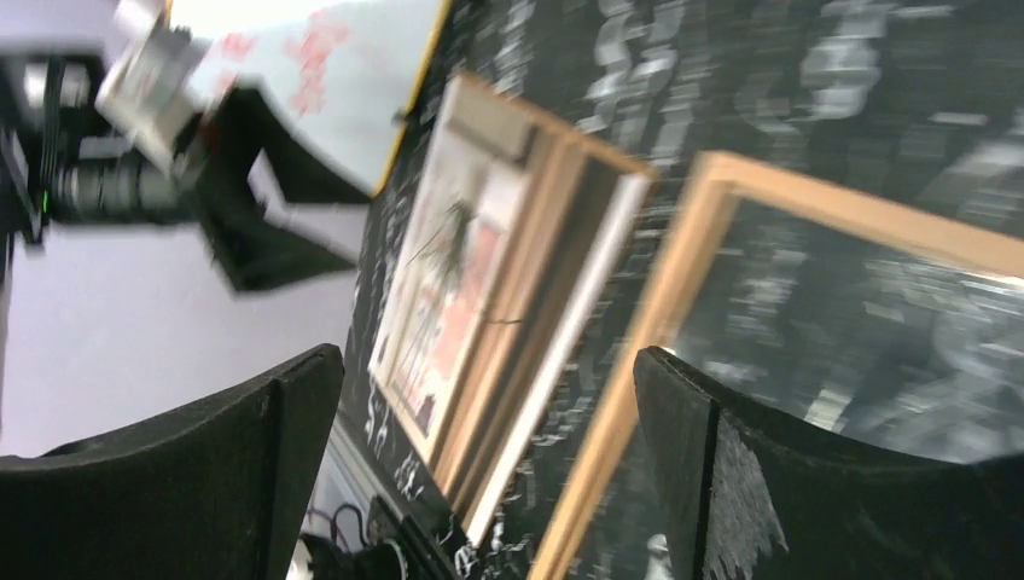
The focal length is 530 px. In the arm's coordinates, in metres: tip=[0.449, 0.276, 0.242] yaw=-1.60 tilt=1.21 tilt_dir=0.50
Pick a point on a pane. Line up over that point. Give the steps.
Pane: at (865, 335)
Going straight down, the gripper lands at: (820, 342)
Error right in the picture: about 0.022 m
Error up in the picture: about 0.004 m
Picture right, in the arm's axes = (cos(yaw), sin(yaw)) = (cos(-1.60), sin(-1.60)) = (-0.029, -1.000)
Picture up, in the arm's axes = (-sin(yaw), cos(yaw)) = (1.000, -0.029)
Move = error right * picture right + error up * picture up = 0.022 * (-0.029, -1.000) + 0.004 * (1.000, -0.029) = (0.003, -0.022) m
New position = tip + move = (0.449, 0.276) + (0.003, -0.022) = (0.452, 0.254) m
Length of the move = sqrt(0.003^2 + (-0.022)^2) = 0.022 m
Already lined up (within 0.02 m)? 0.022 >= 0.02, so no
